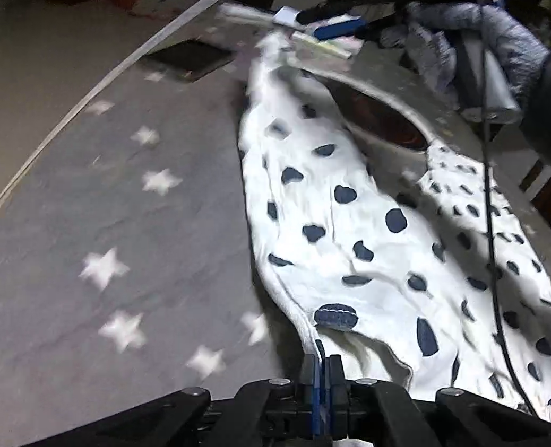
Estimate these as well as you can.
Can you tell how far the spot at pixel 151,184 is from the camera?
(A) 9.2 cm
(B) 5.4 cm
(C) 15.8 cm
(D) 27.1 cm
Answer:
D
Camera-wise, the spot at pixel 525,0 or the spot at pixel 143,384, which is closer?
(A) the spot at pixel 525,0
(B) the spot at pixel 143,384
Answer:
B
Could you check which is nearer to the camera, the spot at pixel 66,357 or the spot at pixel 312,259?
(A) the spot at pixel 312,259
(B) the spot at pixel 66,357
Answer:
B
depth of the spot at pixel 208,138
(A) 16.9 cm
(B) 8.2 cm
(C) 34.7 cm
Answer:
C
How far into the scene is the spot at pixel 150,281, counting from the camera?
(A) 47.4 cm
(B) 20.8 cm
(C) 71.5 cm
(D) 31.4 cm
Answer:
B
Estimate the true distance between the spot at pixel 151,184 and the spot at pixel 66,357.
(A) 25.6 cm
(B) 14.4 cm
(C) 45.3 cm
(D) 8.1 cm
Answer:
B
